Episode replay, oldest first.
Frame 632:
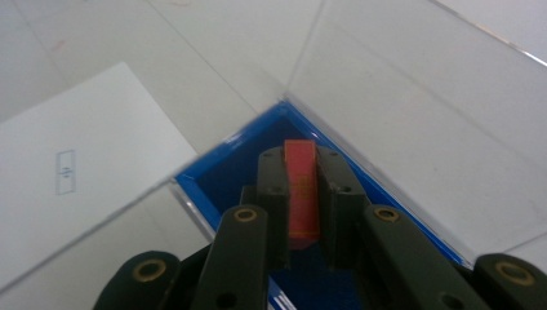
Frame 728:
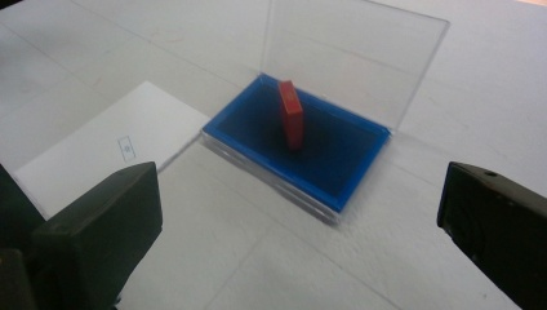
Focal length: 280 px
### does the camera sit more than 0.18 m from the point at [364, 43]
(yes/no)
yes

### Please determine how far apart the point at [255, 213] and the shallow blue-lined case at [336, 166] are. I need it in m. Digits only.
0.069

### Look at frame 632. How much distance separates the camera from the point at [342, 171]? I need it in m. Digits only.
0.088

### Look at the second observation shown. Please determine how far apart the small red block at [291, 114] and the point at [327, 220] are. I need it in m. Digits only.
0.079

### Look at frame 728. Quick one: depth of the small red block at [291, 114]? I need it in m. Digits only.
0.183

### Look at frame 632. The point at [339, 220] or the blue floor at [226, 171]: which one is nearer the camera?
point at [339, 220]

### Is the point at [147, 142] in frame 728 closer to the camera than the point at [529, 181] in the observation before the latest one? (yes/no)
no

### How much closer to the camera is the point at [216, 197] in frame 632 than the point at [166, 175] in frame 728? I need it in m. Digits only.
0.083

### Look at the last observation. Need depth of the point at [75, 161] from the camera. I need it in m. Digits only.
0.248

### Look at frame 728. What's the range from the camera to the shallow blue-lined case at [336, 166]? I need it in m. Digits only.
0.206

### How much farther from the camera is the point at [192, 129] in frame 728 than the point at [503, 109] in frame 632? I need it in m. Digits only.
0.060

